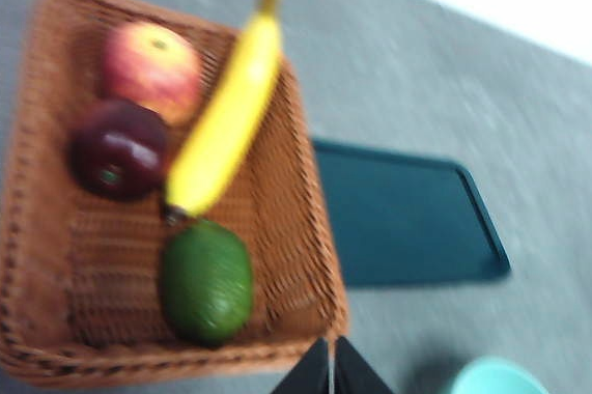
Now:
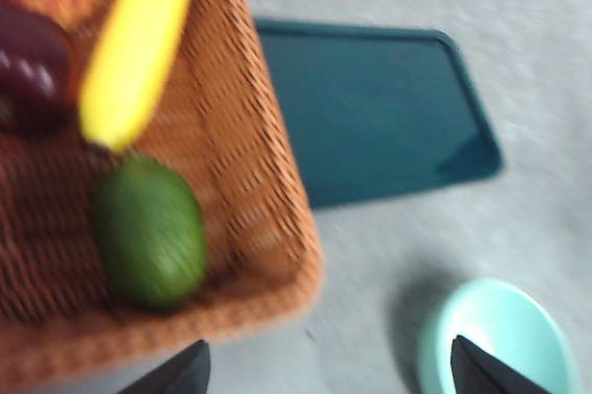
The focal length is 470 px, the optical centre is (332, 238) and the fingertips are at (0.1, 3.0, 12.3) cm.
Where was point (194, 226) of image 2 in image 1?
[247, 277]
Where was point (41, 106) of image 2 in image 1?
[141, 176]
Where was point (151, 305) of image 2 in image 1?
[201, 337]
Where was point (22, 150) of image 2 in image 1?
[112, 212]
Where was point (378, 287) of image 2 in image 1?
[394, 363]
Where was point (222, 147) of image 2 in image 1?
[271, 226]
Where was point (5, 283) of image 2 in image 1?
[79, 312]
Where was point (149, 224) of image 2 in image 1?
[212, 270]
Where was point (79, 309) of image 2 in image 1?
[136, 339]
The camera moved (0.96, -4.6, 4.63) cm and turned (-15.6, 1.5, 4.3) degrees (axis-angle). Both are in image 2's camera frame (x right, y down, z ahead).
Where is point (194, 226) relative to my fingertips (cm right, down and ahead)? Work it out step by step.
Same point in image 1: (247, 277)
Lens distortion: small
Corrected for the turn = (247, 277) rotated by (15.6, -1.5, -4.3) degrees = (231, 155)
Parallax in y = 155 - 226 = -71 px
Pixels from centre = 155 - 238 = -83 px
Depth = (focal length × move down - pixels from centre × move ahead) / parallax = (470 × (-4.6) - (-83) × 4.63) / (-71) = (-2162 - (-384.29)) / (-71) = -1777.71 / (-71) = 25.0 cm
Right of the camera = (x - centre x) × depth / focal length = (194 - 332) × 25.0 / 470 = -7.3 cm
Down from the camera = (y - centre y) × depth / focal length = (226 - 238) × 25.0 / 470 = -0.6 cm
Offset = (right, down, depth) - fingertips = (-7.3, -0.6, 25.0) - (0.1, 3.0, 12.3) = (-7.4, -3.6, 12.7) cm
Is that point where the fingertips would close? no
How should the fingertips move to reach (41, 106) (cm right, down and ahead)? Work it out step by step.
Same point in image 1: (141, 176)
Lens distortion: small
Corrected for the turn = (141, 176) rotated by (15.6, -1.5, -4.3) degrees = (102, 53)
Parallax in x = 102 - 41 = 61 px
Pixels from centre = 102 - 332 = -230 px
Depth = (focal length × move right - pixels from centre × move ahead) / parallax = (470 × 0.96 - (-230) × 4.63) / 61 = (451.2 - (-1064.9)) / 61 = 1516.1 / 61 = 24.9 cm
Right of the camera ≈ -15.3 cm
Down from the camera ≈ -6.9 cm
Offset = (right, down, depth) - fingertips = (-15.3, -6.9, 24.9) - (0.1, 3.0, 12.3) = (-15.4, -9.9, 12.6) cm
Is that point where the fingertips would close? no
